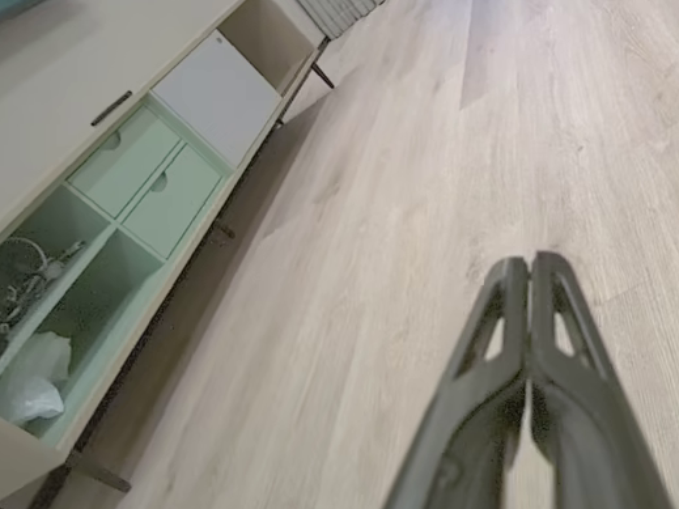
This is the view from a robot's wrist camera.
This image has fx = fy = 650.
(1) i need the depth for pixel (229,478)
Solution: 121.3 centimetres.
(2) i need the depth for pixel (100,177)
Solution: 169.5 centimetres.
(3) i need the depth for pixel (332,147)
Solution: 217.3 centimetres.
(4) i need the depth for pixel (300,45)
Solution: 268.9 centimetres.
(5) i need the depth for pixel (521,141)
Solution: 125.8 centimetres.
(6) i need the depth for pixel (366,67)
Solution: 265.7 centimetres.
